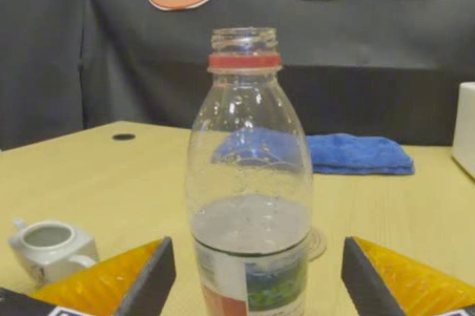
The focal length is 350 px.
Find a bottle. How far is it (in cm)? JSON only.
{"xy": [249, 165], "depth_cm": 14.1}
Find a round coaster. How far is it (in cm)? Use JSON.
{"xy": [319, 249], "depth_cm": 31.5}
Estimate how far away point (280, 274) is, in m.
0.151
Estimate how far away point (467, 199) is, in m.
0.399
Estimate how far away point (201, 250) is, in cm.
15.7
